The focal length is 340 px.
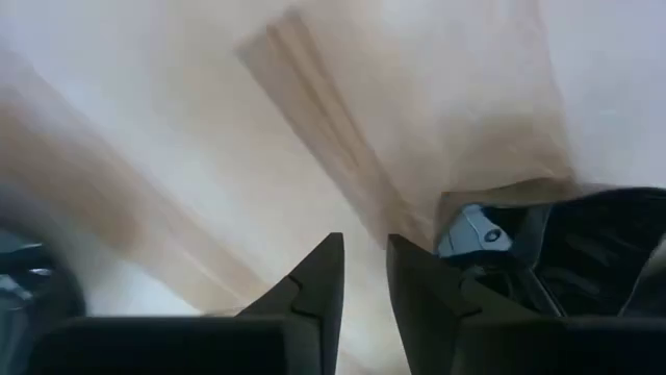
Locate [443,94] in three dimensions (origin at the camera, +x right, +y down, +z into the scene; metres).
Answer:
(0.035, -0.031, 0.109)

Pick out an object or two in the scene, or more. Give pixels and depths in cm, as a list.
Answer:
- plate (593,260): 10.8 cm

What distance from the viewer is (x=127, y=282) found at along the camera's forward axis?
5.58 inches

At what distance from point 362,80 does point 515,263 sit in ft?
0.263

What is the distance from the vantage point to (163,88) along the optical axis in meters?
0.102

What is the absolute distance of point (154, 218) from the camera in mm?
126

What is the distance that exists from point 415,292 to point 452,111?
64mm

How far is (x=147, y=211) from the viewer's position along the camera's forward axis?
0.124 meters

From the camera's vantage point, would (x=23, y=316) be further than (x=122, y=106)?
Yes

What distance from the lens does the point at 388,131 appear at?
115 mm

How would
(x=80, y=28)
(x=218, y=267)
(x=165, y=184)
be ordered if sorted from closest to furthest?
(x=80, y=28) < (x=165, y=184) < (x=218, y=267)

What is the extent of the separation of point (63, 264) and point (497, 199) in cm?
17.1

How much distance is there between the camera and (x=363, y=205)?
5.11 inches

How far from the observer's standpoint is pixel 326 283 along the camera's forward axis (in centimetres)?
7.1

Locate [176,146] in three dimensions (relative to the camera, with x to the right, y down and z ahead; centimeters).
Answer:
(-5.3, -1.5, 11.2)

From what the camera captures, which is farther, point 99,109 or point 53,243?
point 53,243

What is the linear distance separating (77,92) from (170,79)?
28mm

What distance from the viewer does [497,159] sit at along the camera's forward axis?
0.124 metres
